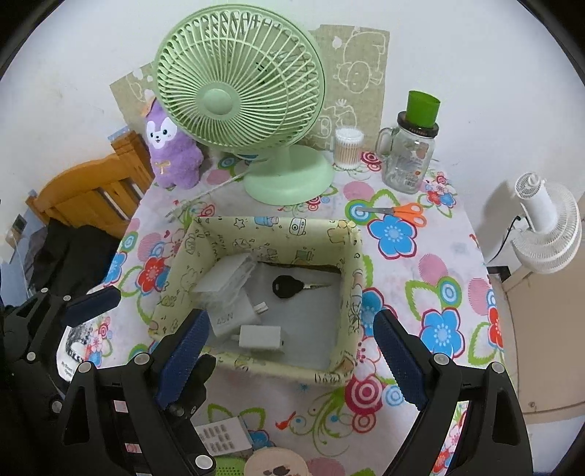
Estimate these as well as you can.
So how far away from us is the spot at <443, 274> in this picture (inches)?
11in
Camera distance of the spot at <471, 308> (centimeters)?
25cm
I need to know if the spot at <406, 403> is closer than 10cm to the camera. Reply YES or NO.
NO
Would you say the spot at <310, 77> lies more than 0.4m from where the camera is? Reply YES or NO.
NO
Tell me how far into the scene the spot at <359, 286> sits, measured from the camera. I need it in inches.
8in
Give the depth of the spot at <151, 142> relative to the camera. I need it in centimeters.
37cm
